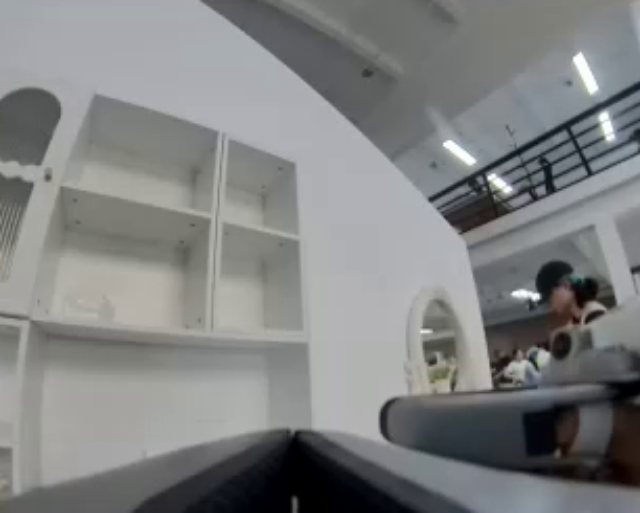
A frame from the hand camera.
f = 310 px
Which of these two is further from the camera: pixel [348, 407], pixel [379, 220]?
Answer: pixel [379, 220]
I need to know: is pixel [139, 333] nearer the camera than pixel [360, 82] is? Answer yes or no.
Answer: yes
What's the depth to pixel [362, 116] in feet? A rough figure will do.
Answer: 18 feet
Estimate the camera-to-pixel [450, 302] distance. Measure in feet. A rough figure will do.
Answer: 6 feet
